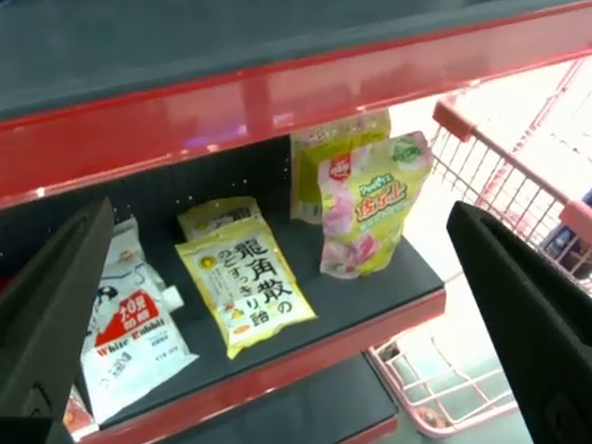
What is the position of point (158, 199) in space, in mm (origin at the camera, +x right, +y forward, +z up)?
(-217, 662, 35)

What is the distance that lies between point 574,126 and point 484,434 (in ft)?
2.264

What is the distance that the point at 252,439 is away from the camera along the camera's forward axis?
2.800ft

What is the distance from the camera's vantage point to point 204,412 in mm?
535

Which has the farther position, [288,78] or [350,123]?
[350,123]

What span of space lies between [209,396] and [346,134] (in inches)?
15.88

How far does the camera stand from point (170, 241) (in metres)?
0.667

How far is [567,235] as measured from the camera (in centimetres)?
54.3

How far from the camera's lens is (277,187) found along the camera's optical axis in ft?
2.527

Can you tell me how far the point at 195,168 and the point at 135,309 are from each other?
23.6 cm

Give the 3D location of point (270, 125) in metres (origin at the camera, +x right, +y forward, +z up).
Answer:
(-0.015, 0.249, 0.055)

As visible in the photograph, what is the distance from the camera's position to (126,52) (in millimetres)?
237

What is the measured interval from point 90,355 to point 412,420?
691 millimetres

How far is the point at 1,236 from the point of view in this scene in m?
0.568

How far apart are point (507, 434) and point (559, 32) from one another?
990 mm

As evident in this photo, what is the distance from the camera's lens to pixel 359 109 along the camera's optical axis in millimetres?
272

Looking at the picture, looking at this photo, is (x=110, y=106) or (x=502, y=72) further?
(x=502, y=72)

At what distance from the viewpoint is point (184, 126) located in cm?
22.7

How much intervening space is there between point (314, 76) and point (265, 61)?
3.0 centimetres

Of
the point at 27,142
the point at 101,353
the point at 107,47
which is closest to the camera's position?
the point at 27,142

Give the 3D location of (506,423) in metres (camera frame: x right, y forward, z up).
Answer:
(0.488, 1.059, -0.472)

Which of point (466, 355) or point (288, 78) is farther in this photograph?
point (466, 355)

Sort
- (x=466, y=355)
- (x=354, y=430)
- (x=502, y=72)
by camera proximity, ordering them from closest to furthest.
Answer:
(x=502, y=72)
(x=354, y=430)
(x=466, y=355)
